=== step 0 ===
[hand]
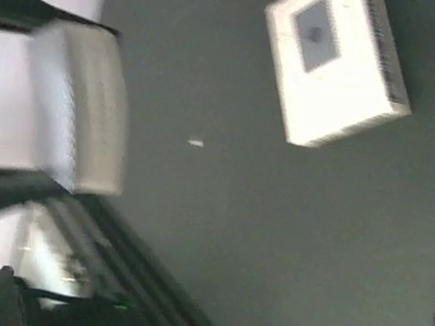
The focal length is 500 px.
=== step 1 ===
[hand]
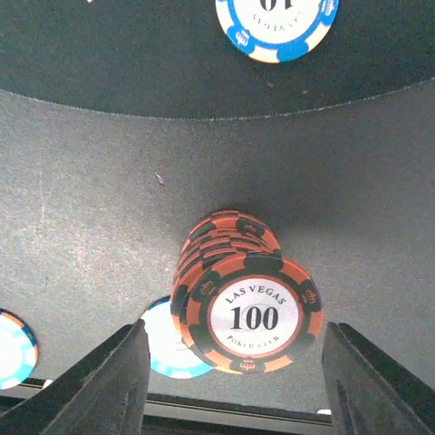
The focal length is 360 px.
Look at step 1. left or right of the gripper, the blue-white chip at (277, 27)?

To grasp the blue-white chip at (277, 27), the jaws have to slide right.

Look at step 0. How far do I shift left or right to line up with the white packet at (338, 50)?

Compared with the fingertips, the white packet at (338, 50) sits off to the side by 6.0 centimetres right.

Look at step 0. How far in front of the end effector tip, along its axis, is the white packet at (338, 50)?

Moving straight along its axis, the tool tip reaches the level of the white packet at (338, 50) after 19.0 centimetres.

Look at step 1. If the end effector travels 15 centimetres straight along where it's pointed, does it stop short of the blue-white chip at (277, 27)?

nope

